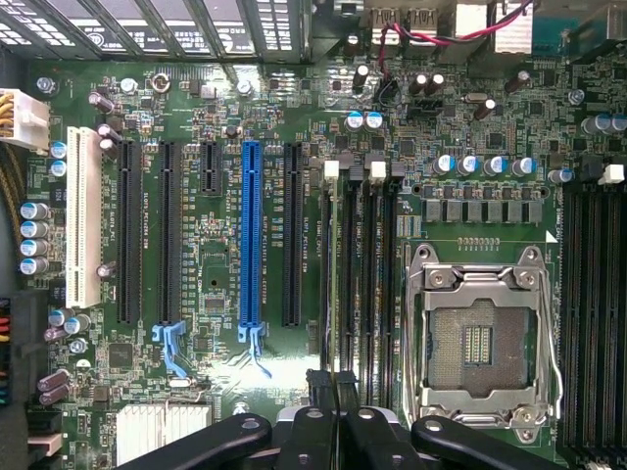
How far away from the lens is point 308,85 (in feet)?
0.643

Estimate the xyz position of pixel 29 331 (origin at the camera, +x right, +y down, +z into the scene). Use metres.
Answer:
(-0.133, 0.043, 0.180)

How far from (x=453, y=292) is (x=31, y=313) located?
20.4 cm

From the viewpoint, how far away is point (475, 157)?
0.649ft

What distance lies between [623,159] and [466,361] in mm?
133

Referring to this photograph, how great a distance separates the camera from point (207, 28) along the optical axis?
0.165m

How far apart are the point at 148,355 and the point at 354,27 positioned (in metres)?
0.193

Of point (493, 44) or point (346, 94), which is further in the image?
point (346, 94)

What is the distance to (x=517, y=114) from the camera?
0.198m

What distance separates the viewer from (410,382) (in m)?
0.197

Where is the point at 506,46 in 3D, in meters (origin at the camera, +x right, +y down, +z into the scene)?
(0.085, -0.085, 0.168)

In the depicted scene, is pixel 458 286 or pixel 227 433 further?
pixel 458 286

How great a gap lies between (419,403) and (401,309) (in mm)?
49

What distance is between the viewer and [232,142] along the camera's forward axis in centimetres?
19.6

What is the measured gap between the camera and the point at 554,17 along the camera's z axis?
0.596 feet

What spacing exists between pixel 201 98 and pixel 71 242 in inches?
3.72

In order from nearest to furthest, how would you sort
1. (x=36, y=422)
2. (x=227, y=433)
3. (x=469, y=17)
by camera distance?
(x=227, y=433), (x=469, y=17), (x=36, y=422)

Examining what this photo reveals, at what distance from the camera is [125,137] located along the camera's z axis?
194 mm

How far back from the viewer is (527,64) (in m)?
0.198

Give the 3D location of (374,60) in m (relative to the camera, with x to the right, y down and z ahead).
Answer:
(0.032, -0.092, 0.196)

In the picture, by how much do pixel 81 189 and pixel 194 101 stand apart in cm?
6.9

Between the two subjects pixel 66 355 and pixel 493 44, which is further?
pixel 66 355

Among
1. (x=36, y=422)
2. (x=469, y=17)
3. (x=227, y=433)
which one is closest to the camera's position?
(x=227, y=433)
